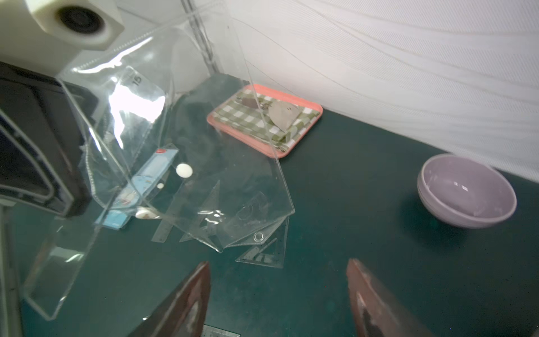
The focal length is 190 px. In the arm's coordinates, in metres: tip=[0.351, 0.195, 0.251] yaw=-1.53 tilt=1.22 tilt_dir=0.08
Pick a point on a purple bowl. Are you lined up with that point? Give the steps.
Purple bowl: at (466, 194)
Spot straight below the gripper: (295, 325)
Offset right in the image ≈ 0.311 m
Offset up in the image ≈ 0.164 m
Image right, in the arm's axes = (cos(yaw), sin(yaw)) = (cos(-1.53), sin(-1.53)) = (0.041, -0.999)
Image up, in the arm's axes = (-sin(yaw), cos(yaw)) = (0.999, 0.041)
Move = offset right · image right + offset up · image up = 0.311 · (0.041, -0.999) + 0.164 · (0.999, 0.041) = (0.177, -0.304) m
Target = tip + move = (0.351, 0.195) + (0.177, -0.304) = (0.528, -0.109) m
Distance to move = √(0.177² + (-0.304)²) = 0.352 m
Lined up (within 0.02 m)? 0.352 ≥ 0.02, so no
